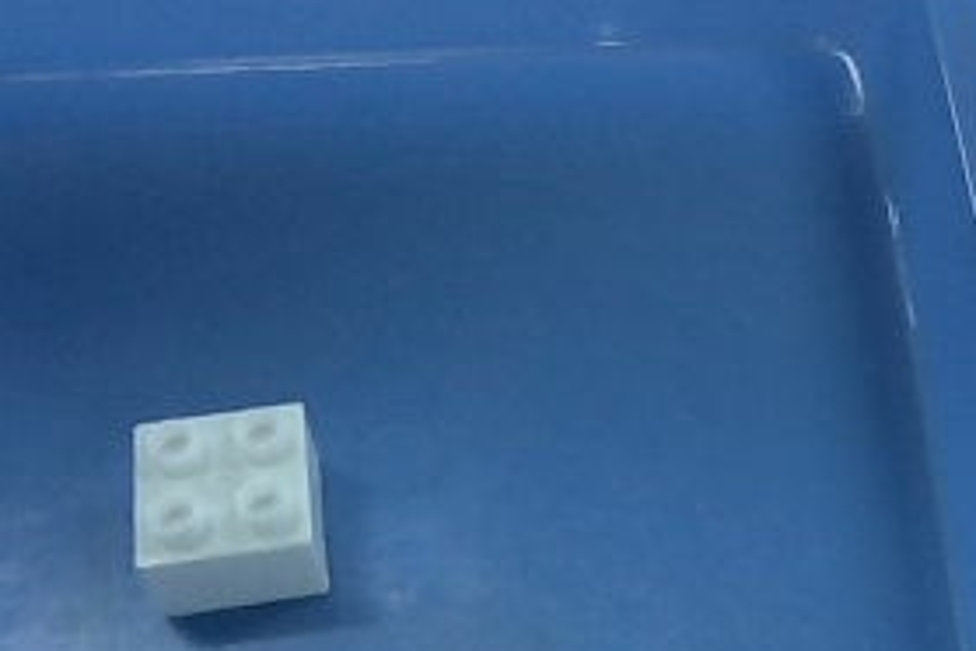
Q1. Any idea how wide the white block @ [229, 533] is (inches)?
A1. 1.3 in.

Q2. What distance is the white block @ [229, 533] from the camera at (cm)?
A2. 29.9 cm.

